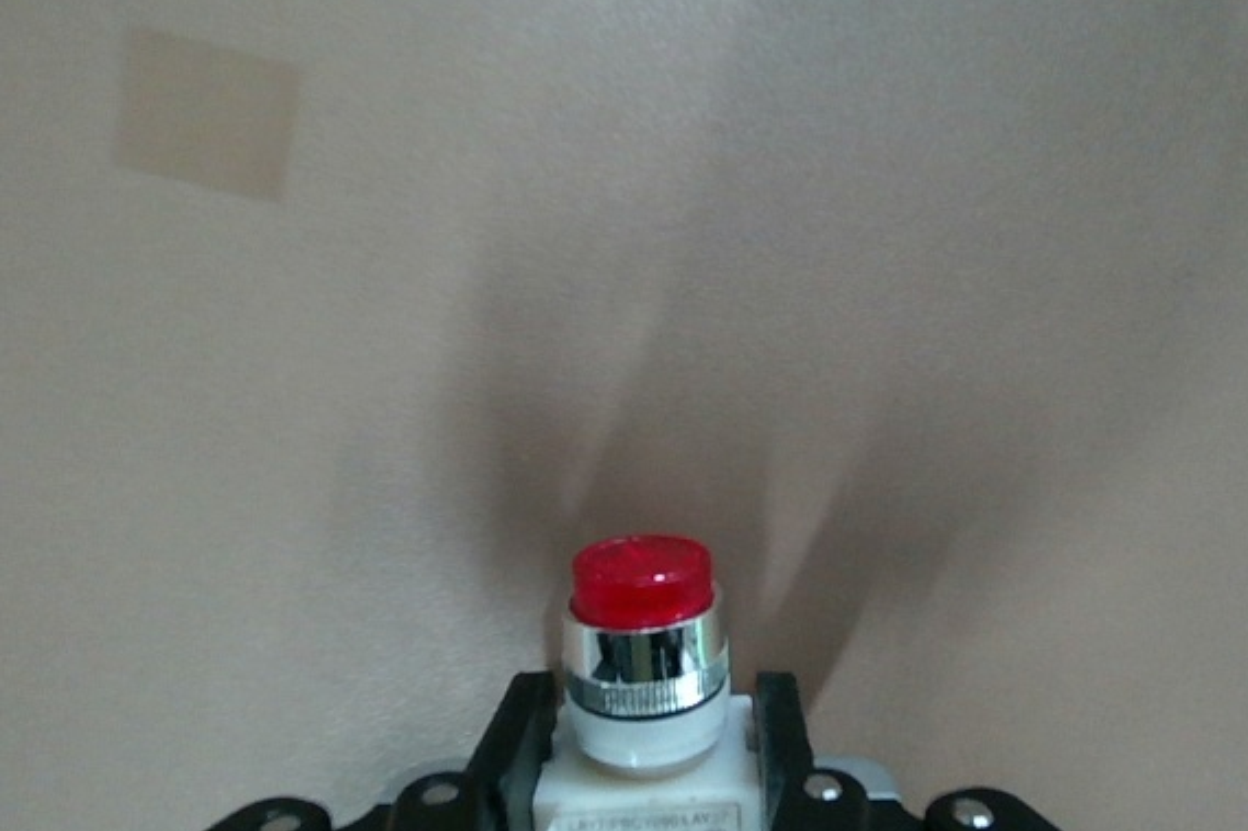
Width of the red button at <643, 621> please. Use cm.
2.3 cm.

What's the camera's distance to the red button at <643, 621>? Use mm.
131 mm.

